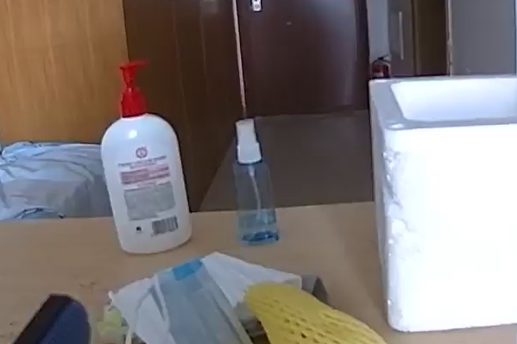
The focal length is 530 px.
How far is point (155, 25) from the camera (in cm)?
202.5
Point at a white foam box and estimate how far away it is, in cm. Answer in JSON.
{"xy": [491, 172], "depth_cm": 33.2}
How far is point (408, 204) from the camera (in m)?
0.34
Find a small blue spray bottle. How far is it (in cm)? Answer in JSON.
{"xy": [256, 215], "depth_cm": 54.4}
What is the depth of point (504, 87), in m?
0.48
